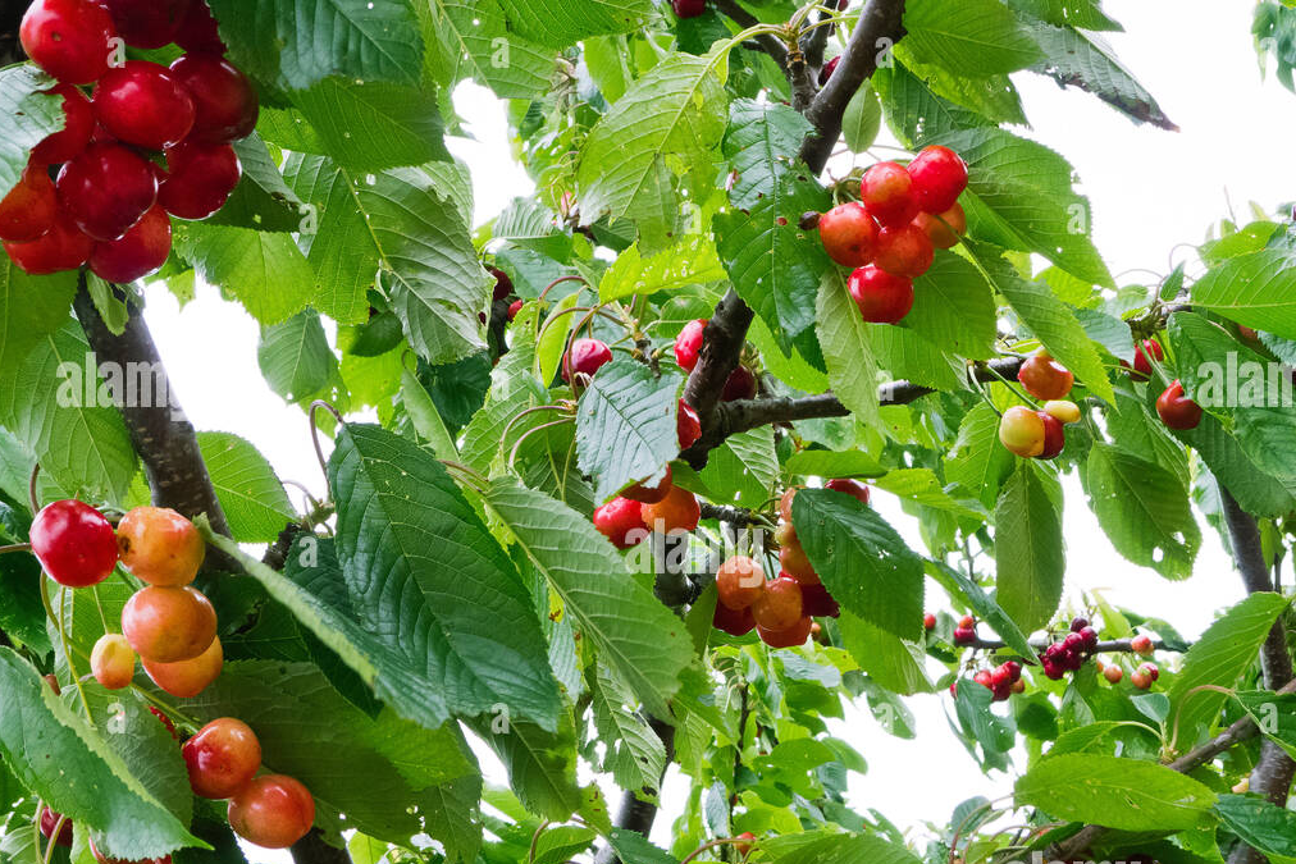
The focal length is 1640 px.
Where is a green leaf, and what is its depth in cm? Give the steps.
Location: (437, 577)
Endpoints: (340, 432), (546, 727)
Apparent size = √((546 - 340)² + (727 - 432)²) = 360 px
Real size ≈ 10.7 cm
Distance = focal length · real size / apparent size = 1640 · 10.7 / 360 = 48.7 cm
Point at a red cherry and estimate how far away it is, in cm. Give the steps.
Location: (106, 190)
Endpoints: (63, 206), (155, 170)
Apparent size = √((155 - 63)² + (206 - 170)²) = 99 px
Real size ≈ 2.5 cm
Distance = focal length · real size / apparent size = 1640 · 2.5 / 99 = 41.4 cm
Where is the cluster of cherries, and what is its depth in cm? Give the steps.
Location: (170, 659)
Endpoints: (83, 503), (263, 846)
Apparent size = √((263 - 83)² + (846 - 503)²) = 387 px
Real size ≈ 11.0 cm
Distance = focal length · real size / apparent size = 1640 · 11.0 / 387 = 46.6 cm
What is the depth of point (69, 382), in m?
0.496
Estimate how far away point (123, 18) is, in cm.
40.5
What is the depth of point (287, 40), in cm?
40.0
